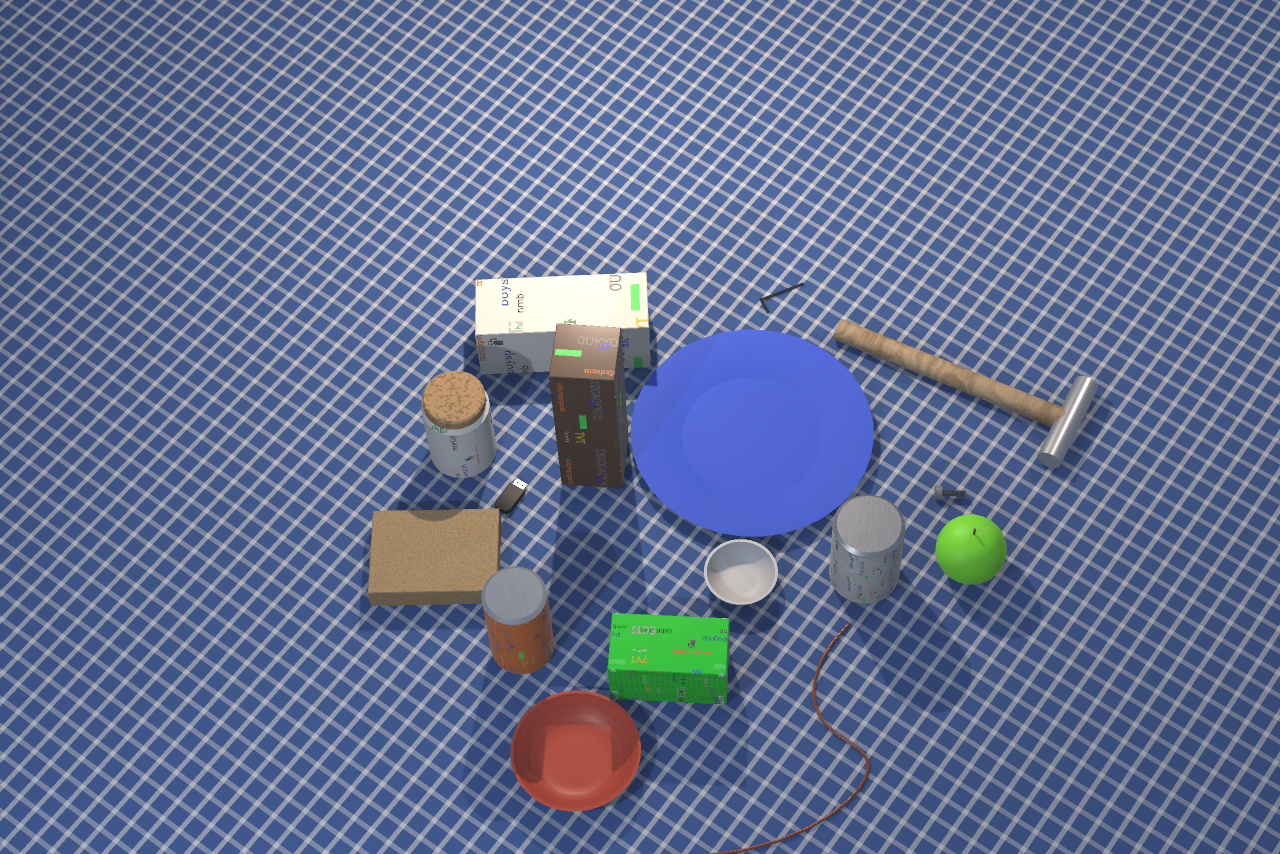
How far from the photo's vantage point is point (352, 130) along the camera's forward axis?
110.20 inches

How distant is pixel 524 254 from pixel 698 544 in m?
0.434

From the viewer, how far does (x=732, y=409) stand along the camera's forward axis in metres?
2.570

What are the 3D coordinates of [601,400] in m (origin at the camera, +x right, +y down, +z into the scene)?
(-0.039, -0.027, 2.374)

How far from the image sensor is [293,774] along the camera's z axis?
7.748ft

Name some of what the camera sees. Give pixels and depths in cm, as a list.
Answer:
- box [668, 658]: 233.8 cm

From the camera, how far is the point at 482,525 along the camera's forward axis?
247.2 cm

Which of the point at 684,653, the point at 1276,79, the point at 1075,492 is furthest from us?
the point at 1276,79

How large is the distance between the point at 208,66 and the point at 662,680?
1.030 m

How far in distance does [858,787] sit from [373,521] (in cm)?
58.7

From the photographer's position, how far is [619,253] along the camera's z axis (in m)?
2.691

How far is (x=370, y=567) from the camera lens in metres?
2.450

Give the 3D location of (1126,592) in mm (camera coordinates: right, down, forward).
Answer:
(512, 174, 2441)

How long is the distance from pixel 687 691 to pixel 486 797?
0.755 feet

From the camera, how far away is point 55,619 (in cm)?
246.3

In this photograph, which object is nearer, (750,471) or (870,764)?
(870,764)

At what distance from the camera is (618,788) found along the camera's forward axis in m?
2.321

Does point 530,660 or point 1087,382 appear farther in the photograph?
point 1087,382
